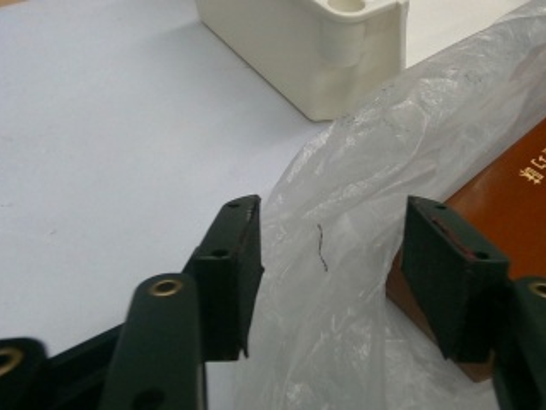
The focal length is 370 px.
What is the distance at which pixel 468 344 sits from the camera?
0.240 ft

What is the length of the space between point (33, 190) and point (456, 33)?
310mm

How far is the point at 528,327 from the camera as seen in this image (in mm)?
58

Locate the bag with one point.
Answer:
(336, 282)

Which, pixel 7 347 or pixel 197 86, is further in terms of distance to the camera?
pixel 197 86

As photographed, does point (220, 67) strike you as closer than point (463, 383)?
No

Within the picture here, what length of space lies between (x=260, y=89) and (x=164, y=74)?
0.067m

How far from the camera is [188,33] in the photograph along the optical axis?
28.3cm

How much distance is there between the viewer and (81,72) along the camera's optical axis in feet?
0.845

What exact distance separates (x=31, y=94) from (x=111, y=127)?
0.209ft

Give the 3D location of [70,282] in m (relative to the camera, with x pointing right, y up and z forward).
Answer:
(-0.092, -0.036, 0.175)

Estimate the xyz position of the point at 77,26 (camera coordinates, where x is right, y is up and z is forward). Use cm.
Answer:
(-14.7, 13.4, 28.8)

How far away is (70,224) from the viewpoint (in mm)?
192

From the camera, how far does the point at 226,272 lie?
7.5 cm

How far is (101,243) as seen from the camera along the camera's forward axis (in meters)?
0.186

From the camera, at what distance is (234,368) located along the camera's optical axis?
151mm

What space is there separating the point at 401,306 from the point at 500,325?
3.35 inches

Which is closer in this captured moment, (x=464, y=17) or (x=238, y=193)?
(x=238, y=193)
